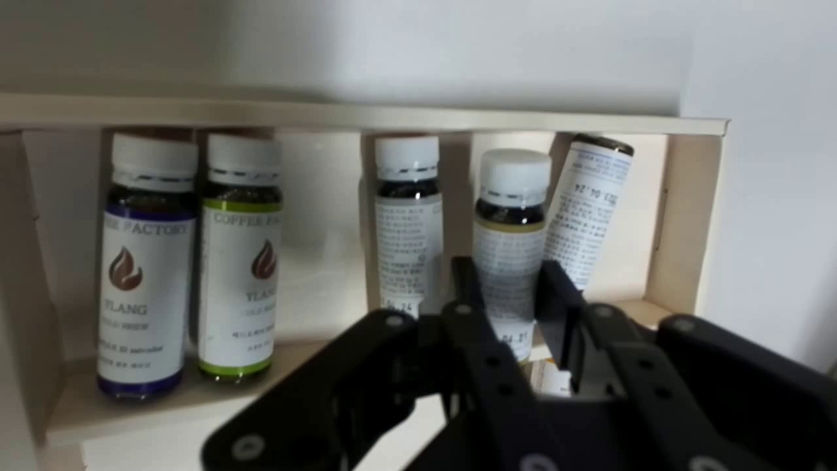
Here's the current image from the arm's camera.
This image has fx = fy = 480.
Measured along its longest side, the dark-ended bottle at x=152, y=201 is about 8cm.
Along the camera's viewing axis, the dark-ended bottle at x=152, y=201 is 13cm out.
